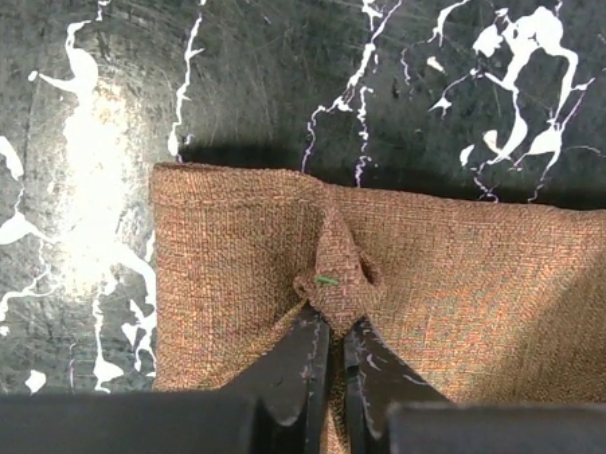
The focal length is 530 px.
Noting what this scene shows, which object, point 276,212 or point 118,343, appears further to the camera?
point 118,343

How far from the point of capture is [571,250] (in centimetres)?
15.1

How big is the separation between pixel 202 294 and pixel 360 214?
4.8cm

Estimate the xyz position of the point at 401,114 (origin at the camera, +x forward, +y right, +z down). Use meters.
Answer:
(0.143, 0.027, -0.031)

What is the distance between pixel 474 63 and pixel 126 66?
0.298 feet

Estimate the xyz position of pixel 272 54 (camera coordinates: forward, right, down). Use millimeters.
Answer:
(137, -8, -44)

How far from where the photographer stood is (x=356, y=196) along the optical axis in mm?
144

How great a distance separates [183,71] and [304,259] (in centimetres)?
5.8

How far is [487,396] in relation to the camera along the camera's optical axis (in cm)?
17.1

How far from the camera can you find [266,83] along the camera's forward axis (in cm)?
13.9

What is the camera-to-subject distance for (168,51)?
0.136m

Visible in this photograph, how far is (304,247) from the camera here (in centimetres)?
14.2

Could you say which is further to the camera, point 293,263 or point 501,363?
point 501,363

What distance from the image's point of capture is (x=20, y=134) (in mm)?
141

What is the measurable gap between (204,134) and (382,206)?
5.1 centimetres

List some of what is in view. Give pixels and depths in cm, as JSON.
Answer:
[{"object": "napkin", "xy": [520, 294], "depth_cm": 15.7}]

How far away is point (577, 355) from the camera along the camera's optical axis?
16.7cm

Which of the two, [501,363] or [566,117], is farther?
[501,363]
